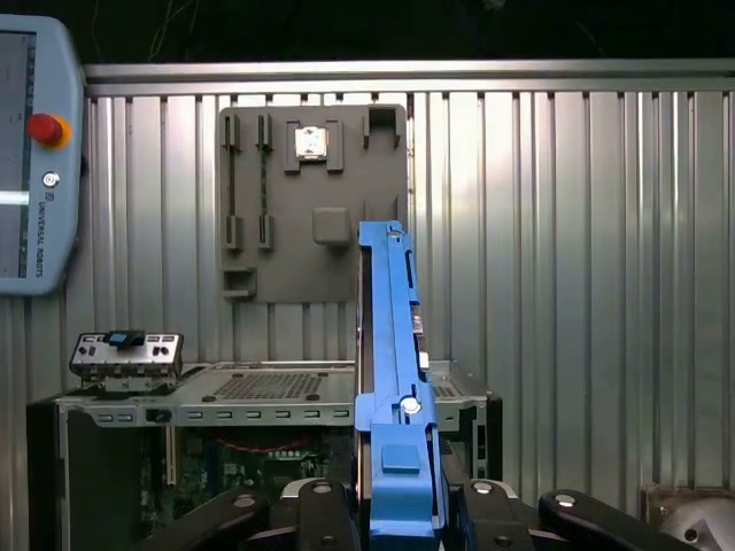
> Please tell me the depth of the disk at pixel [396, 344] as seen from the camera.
164 millimetres
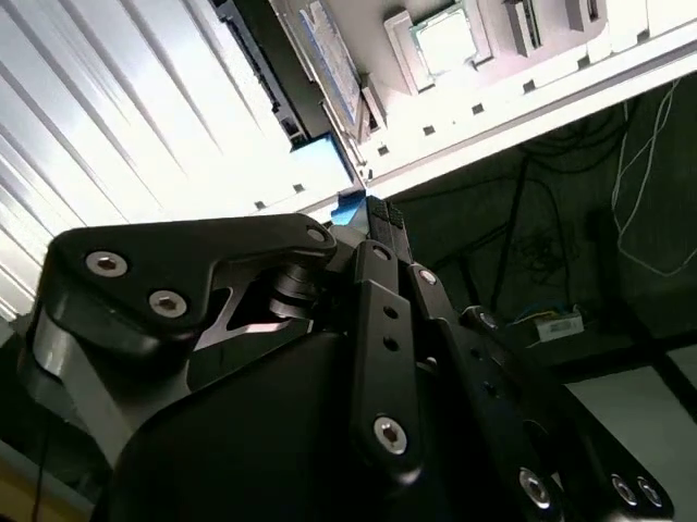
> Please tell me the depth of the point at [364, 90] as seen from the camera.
286 millimetres
